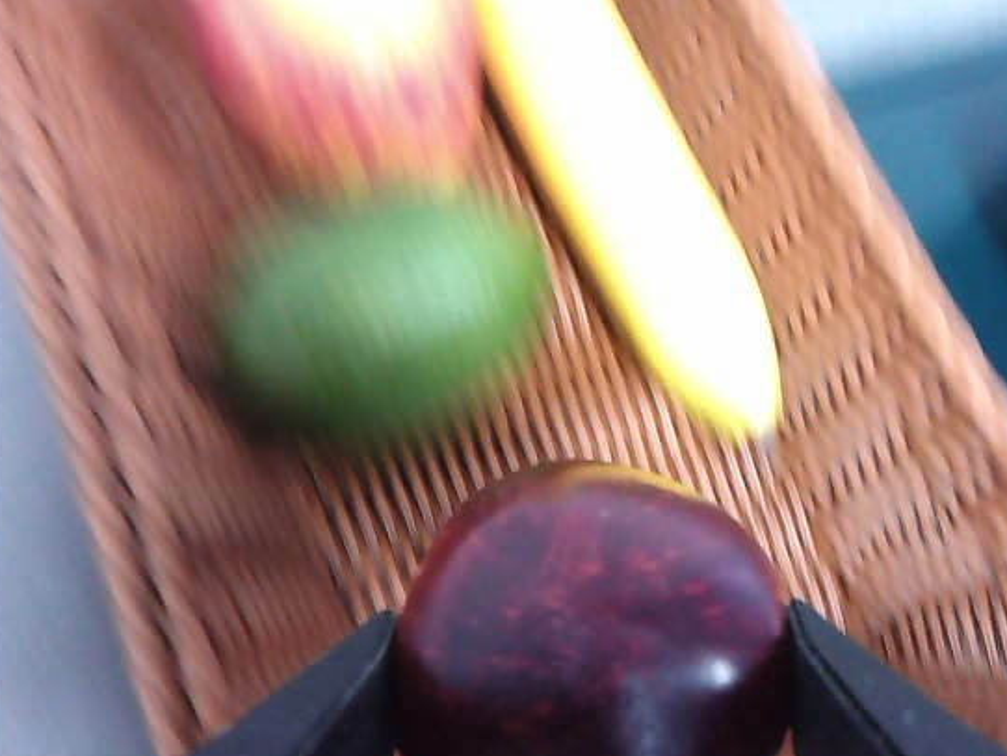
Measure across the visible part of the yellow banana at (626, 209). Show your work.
Actual size ≈ 4.2 cm
Opposite edges: (570, 239), (701, 170)
Apparent size = √((701 - 570)² + (239 - 170)²) = 148 px
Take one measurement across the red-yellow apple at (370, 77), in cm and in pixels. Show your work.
Actual size ≈ 6.2 cm
Opposite edges: (216, 77), (476, 77)
Apparent size = 476 - 216 = 260 px
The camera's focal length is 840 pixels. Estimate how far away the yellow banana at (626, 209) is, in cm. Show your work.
Distance = focal length × actual size / apparent size = 840 × 4.2 / 148 = 23.8 cm
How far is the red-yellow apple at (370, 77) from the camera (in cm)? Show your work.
Distance = focal length × actual size / apparent size = 840 × 6.2 / 260 = 20.0 cm
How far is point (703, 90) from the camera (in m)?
0.252
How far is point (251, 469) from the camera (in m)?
0.206
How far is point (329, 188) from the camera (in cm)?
20.5
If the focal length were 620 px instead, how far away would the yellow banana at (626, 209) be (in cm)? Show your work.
Distance = focal length × actual size / apparent size = 620 × 4.2 / 148 = 17.6 cm
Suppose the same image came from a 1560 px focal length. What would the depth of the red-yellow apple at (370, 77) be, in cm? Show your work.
Distance = focal length × actual size / apparent size = 1560 × 6.2 / 260 = 37.2 cm
